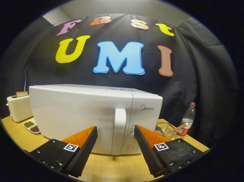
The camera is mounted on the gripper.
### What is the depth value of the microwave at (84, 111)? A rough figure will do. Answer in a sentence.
Measured from the camera, the microwave at (84, 111) is 15 cm away.

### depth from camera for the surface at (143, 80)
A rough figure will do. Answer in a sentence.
In camera coordinates, the surface at (143, 80) has a depth of 52 cm.

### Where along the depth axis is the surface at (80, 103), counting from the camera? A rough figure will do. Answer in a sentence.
From the viewpoint of this photo, the surface at (80, 103) is 15 cm away.

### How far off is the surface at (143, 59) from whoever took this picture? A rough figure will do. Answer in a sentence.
The surface at (143, 59) lies at roughly 51 cm from the camera.

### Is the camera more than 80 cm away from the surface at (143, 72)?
no

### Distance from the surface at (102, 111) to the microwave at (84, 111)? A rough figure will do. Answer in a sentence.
Measured in 3D, the distance from the microwave at (84, 111) to the surface at (102, 111) is 4 cm.

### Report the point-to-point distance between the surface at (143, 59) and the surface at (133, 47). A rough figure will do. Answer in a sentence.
The estimated distance from the surface at (133, 47) to the surface at (143, 59) is 12 cm.

